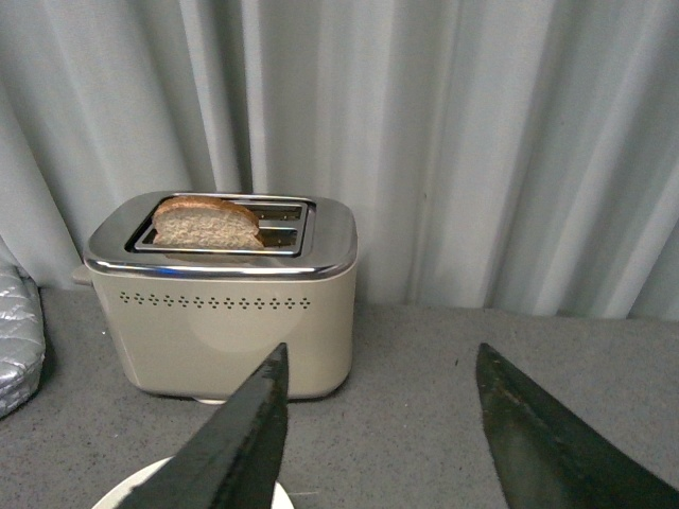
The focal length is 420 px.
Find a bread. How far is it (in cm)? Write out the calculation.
Pixel: (205, 224)
Edge pixels: (153, 220), (257, 225)
Apparent size = sqrt((257 - 153)^2 + (225 - 220)^2) = 104 px
Actual size: about 9.0 cm
Depth = focal length * actual size / apparent size = 420 * 9.0 / 104 = 36.3 cm
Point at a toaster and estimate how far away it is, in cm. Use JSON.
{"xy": [228, 309], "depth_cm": 37.6}
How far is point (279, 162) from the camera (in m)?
0.54
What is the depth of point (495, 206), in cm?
52.4
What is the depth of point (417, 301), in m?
0.66
